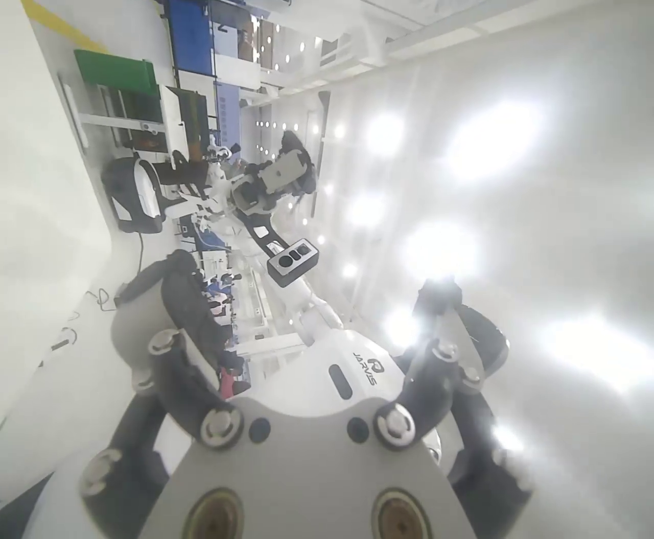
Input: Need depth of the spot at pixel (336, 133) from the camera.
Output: 33.5ft.
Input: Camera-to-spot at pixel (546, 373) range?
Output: 15.3ft.
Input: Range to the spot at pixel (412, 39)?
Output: 19.2ft.
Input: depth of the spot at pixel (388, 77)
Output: 25.2ft.
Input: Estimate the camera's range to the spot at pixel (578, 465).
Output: 14.4ft.
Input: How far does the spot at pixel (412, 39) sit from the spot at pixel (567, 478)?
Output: 34.5ft.
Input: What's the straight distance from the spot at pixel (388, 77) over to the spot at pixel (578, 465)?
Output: 36.3ft.
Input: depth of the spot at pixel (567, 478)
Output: 15.0ft.
